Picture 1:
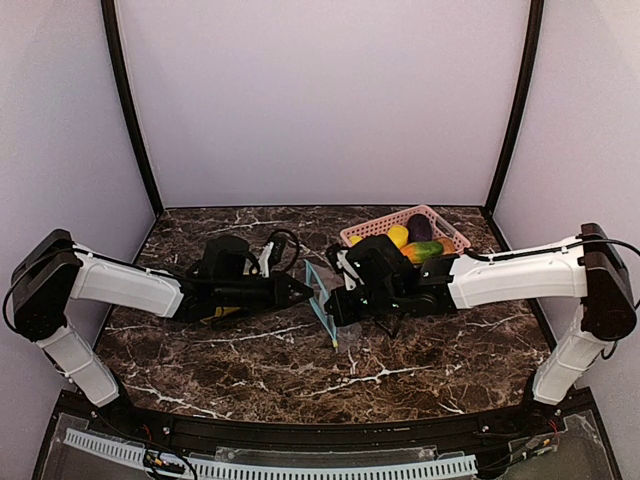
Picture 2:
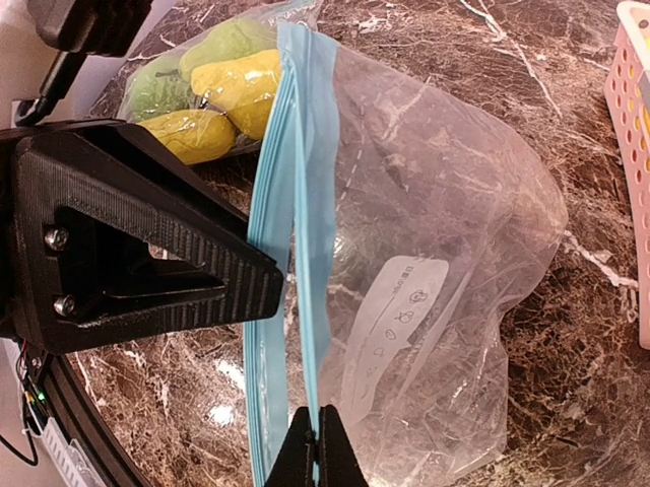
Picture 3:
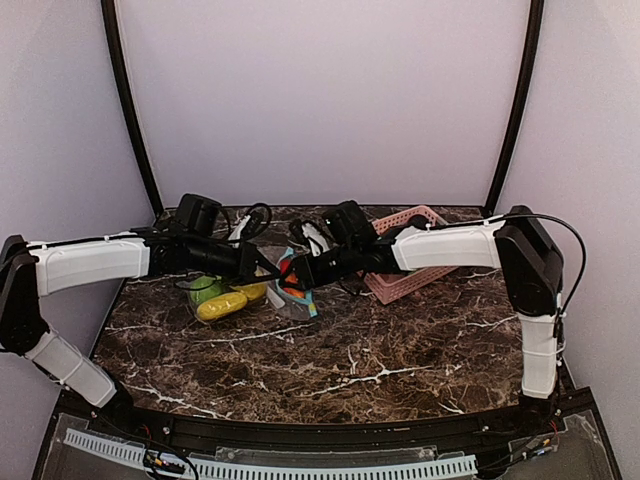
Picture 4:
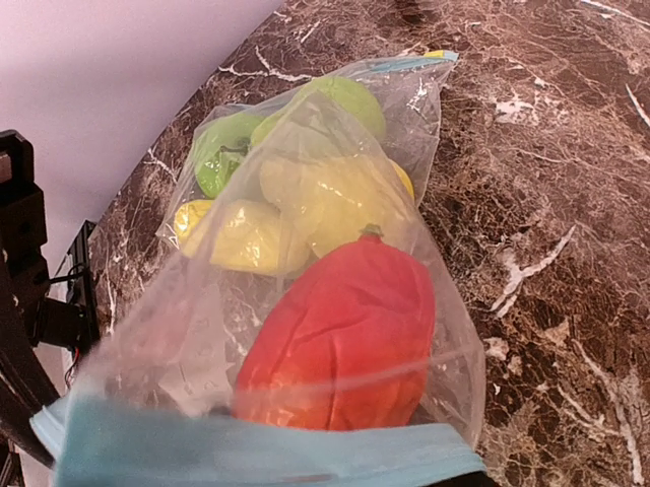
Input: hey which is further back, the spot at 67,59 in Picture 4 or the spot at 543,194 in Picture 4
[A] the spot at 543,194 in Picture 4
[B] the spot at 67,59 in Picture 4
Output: B
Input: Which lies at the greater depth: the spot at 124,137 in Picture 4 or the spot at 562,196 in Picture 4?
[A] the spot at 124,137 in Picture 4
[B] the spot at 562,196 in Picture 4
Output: A
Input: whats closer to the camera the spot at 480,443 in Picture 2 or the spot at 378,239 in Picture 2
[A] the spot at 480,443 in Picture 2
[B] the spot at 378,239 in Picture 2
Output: A
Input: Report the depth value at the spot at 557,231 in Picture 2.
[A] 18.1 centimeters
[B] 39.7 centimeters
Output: A
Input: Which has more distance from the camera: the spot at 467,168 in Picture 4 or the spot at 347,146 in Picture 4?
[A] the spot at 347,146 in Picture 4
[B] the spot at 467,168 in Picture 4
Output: B
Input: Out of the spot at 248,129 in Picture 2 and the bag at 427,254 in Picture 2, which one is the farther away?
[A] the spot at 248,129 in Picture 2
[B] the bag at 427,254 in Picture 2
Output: A
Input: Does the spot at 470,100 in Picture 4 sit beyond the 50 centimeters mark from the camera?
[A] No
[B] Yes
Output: A
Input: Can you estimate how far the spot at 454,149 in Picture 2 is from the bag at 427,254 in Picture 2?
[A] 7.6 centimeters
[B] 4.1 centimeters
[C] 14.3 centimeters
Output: A
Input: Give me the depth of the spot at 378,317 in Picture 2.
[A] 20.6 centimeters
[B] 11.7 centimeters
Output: A
